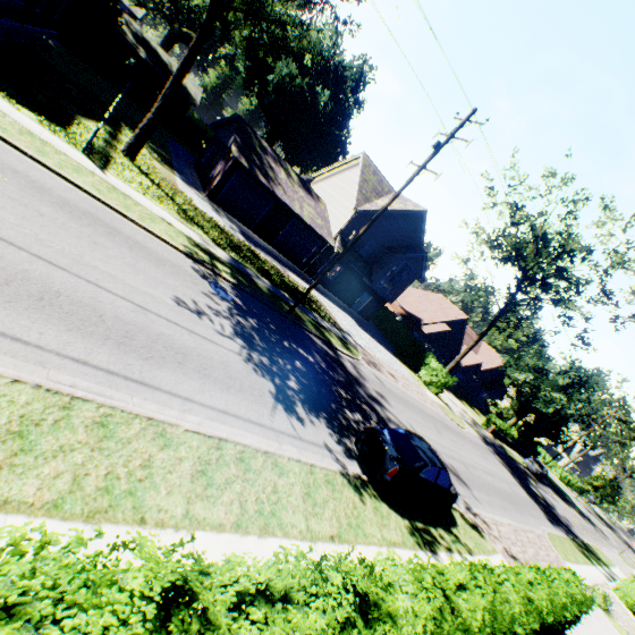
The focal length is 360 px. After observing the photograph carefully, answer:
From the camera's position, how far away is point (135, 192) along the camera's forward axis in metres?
15.2

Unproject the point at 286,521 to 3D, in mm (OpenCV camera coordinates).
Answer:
(-579, 3813, 6686)

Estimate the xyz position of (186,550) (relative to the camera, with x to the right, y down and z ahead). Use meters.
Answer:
(-1.79, 3.19, 4.90)

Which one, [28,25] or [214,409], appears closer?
[214,409]

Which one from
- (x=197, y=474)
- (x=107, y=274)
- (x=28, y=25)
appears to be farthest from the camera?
(x=28, y=25)

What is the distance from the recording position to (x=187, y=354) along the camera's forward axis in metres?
8.85

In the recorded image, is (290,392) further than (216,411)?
Yes

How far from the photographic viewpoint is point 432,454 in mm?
11280

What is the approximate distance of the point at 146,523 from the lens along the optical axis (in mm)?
4799

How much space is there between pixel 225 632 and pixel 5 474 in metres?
3.13

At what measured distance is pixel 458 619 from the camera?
17.5 feet

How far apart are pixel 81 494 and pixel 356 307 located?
33.2m

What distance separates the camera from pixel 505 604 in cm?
673

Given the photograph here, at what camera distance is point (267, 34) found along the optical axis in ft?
59.5

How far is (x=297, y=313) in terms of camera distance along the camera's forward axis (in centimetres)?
1914

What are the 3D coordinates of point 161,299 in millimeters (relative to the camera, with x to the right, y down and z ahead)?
(-4248, -466, 9995)

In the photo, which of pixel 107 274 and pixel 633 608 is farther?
pixel 633 608

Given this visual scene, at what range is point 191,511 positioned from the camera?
540 cm

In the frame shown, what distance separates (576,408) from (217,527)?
161 feet

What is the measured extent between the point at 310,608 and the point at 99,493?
2.98 metres

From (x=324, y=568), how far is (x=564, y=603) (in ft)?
29.2

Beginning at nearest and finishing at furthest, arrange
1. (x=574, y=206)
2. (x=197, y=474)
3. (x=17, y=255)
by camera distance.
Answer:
(x=197, y=474)
(x=17, y=255)
(x=574, y=206)

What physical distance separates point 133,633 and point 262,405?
7037 millimetres
